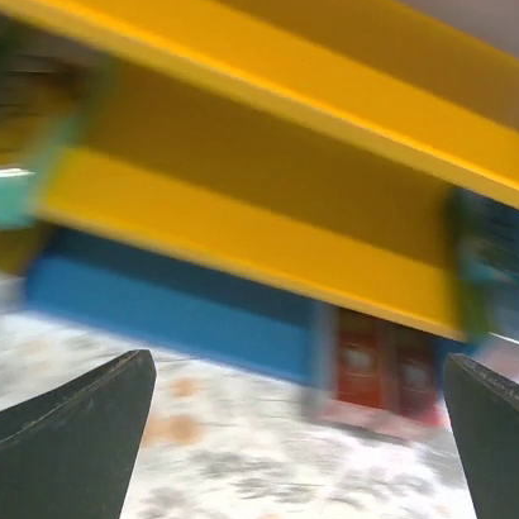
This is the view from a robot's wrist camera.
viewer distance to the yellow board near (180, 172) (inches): 15.1
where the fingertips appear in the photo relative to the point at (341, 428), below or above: above
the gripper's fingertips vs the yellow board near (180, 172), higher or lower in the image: lower
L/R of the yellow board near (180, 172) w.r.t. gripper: left
